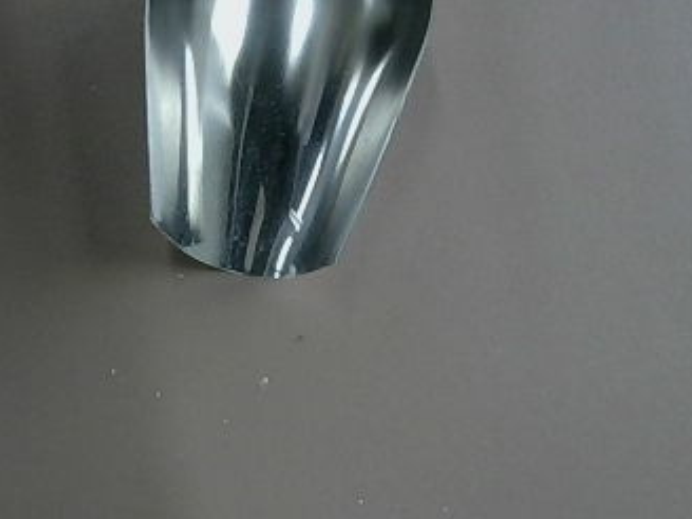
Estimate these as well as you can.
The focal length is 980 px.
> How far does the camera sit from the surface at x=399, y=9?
33 cm
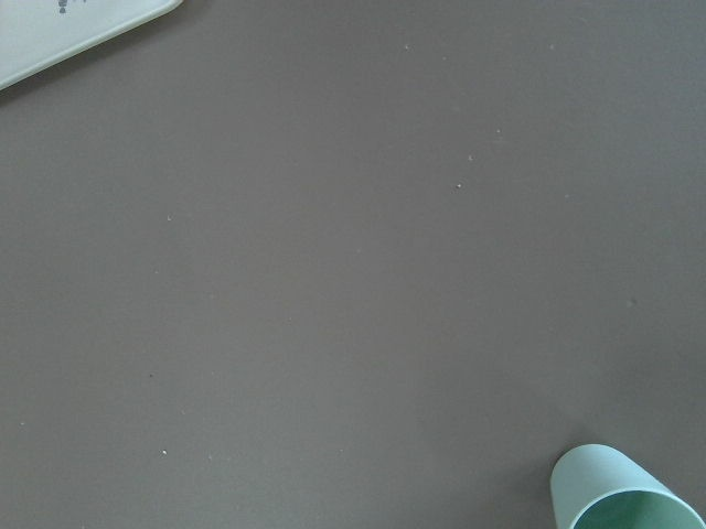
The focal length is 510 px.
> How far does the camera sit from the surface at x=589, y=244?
34 cm
